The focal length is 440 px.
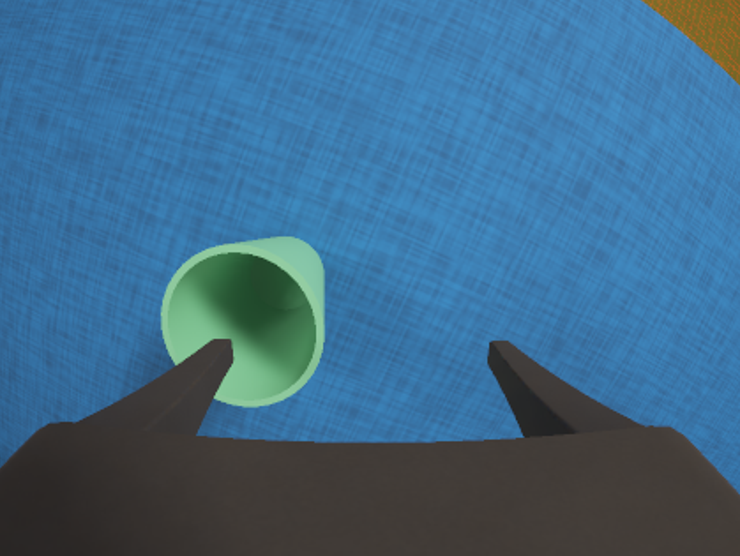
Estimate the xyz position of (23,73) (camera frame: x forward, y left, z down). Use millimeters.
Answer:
(223, 248, -156)

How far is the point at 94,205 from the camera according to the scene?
0.247 meters

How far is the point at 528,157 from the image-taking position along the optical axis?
0.242 m

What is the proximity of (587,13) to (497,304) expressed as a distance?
0.201 m

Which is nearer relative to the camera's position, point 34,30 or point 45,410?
point 34,30

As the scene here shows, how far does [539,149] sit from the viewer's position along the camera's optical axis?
9.48 inches

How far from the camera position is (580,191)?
0.246m

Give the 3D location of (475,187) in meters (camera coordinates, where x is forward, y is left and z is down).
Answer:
(0.247, -0.062, -0.053)

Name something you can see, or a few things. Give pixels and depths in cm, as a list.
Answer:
- cup (251, 315): 23.6 cm

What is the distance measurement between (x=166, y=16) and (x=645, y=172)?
32.0cm

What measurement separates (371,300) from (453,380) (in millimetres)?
75

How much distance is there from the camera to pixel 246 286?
0.246m

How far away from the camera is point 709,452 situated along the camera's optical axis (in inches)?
11.55

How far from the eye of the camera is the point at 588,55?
0.743 ft

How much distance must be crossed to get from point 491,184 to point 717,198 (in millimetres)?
181

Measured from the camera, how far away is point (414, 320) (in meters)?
0.264
